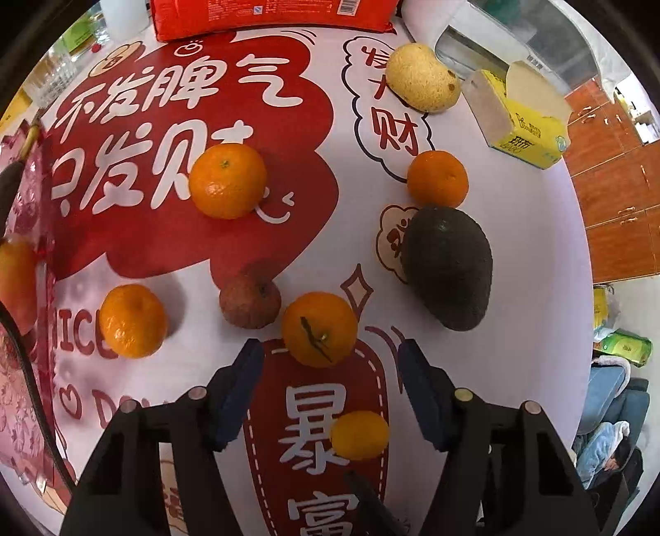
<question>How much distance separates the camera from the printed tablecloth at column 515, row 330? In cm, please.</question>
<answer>18.9 centimeters</answer>
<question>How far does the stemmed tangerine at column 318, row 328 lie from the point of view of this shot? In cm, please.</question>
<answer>11.5 centimeters</answer>
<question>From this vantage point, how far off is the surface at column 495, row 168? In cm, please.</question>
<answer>20.8 centimeters</answer>
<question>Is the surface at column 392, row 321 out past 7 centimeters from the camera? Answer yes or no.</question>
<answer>yes</answer>
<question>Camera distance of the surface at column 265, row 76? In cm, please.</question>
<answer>16.1 centimeters</answer>
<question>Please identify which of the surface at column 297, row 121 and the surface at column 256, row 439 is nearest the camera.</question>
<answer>the surface at column 256, row 439</answer>
